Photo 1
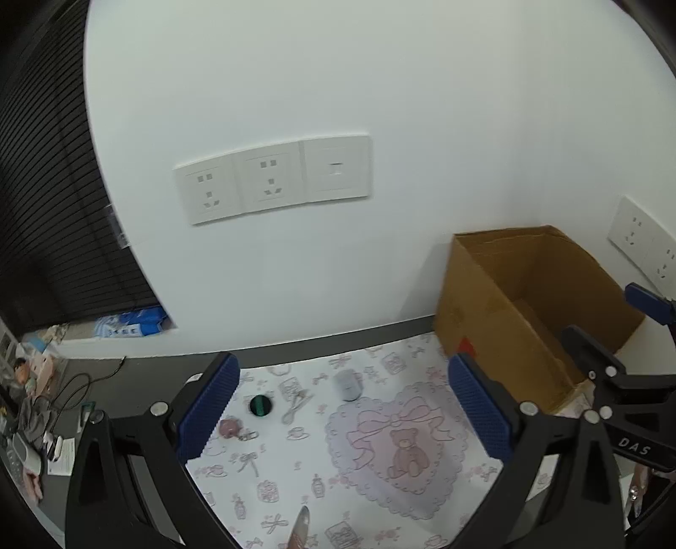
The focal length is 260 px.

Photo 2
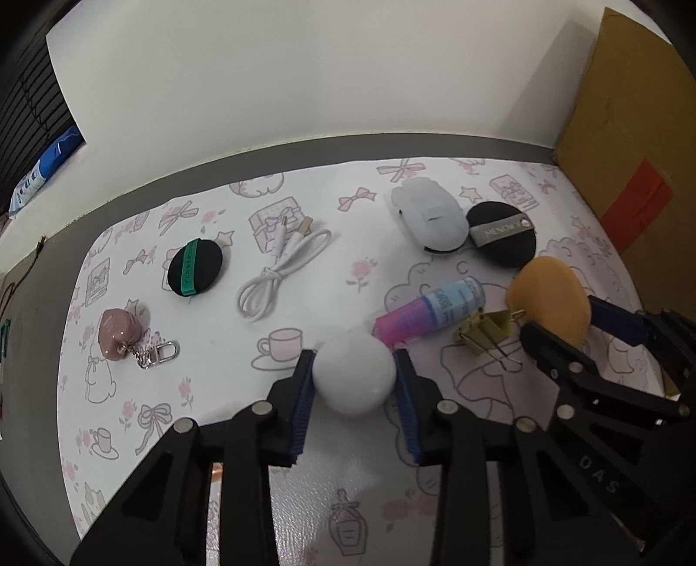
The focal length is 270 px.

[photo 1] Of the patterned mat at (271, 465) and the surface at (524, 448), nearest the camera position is the surface at (524, 448).
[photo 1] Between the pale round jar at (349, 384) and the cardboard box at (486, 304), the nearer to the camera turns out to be the cardboard box.
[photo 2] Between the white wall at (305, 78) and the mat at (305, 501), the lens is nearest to the mat.
